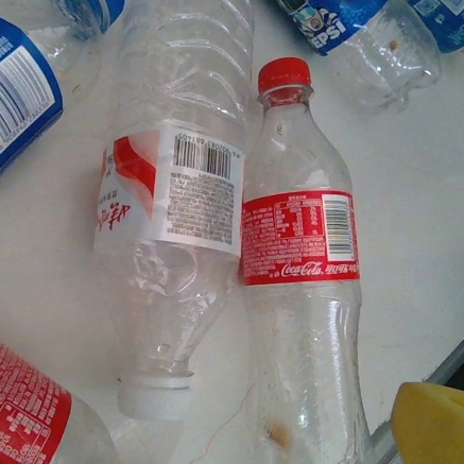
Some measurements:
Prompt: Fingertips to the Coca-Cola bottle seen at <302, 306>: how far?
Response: 12.7 centimetres.

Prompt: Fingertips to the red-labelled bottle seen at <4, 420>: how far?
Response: 7.0 centimetres.

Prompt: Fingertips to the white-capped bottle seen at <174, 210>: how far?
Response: 8.9 centimetres.

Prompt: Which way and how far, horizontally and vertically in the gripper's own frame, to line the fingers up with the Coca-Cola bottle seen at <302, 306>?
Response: 6.0 centimetres to the right; 4.1 centimetres down.

